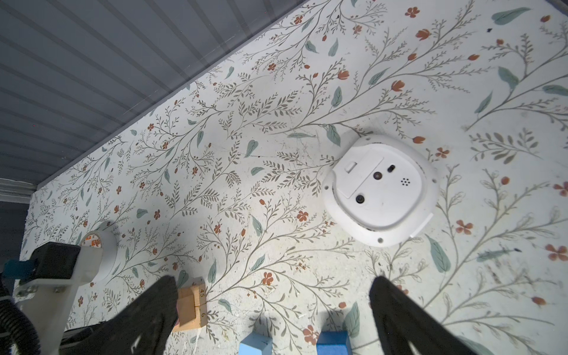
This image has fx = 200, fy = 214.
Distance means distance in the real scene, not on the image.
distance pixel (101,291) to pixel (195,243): 236 mm
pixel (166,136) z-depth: 419 mm
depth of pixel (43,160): 572 mm
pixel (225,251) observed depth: 299 mm
